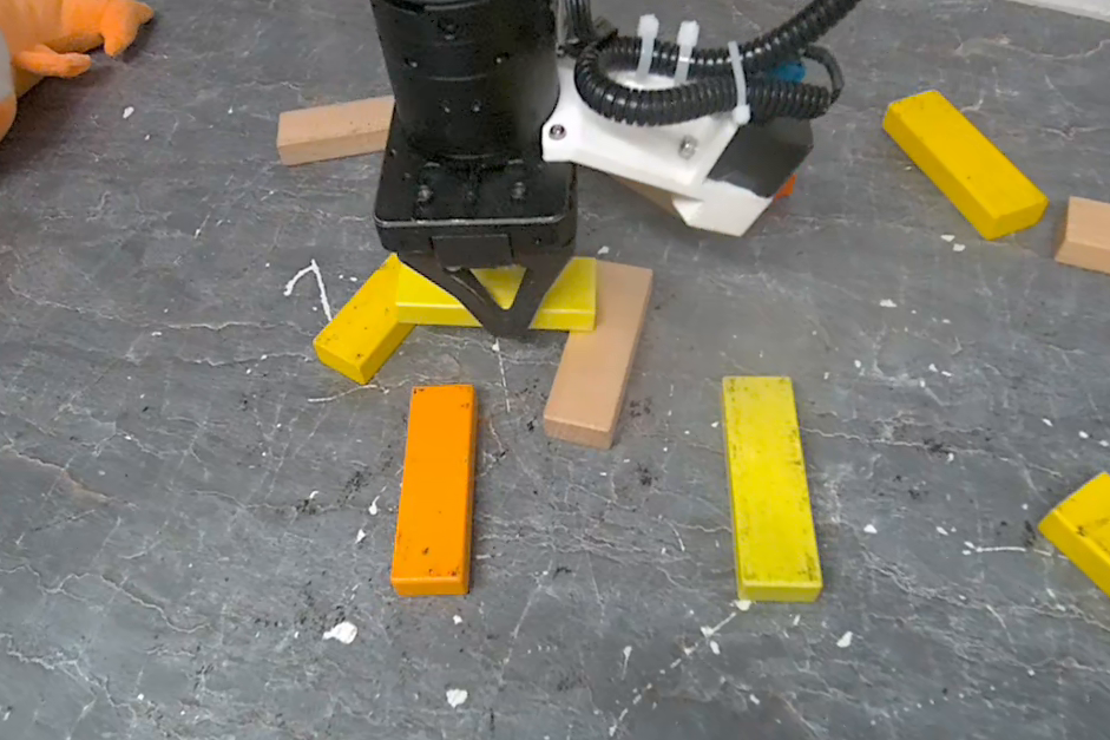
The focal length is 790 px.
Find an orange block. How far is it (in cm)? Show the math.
Pixel: (434, 485)
Edges: (430, 595), (442, 385)
Apparent size = sqrt((442 - 430)**2 + (595 - 385)**2) = 210 px
Physical size ~ 8.7 cm
Depth = focal length * physical size / apparent size = 790 * 8.7 / 210 = 32.7 cm
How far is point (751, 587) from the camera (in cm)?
29.3
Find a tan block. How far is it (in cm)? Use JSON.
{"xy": [603, 357], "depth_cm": 35.3}
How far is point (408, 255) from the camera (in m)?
0.28
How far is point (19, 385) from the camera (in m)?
0.39
